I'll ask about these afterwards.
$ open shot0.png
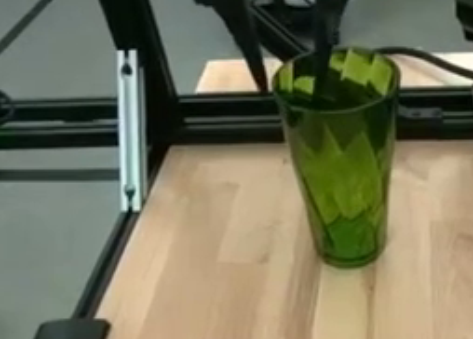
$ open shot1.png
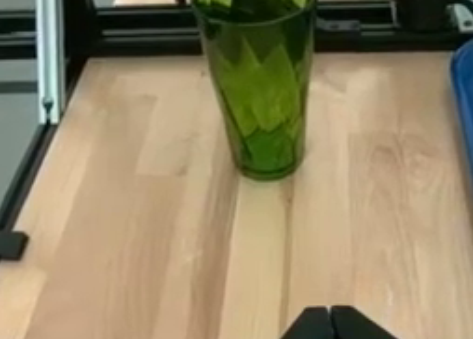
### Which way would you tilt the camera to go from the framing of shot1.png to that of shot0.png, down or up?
Up

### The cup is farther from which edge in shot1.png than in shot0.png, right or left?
Right

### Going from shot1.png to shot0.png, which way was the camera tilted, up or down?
Up

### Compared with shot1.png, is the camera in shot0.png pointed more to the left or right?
Left

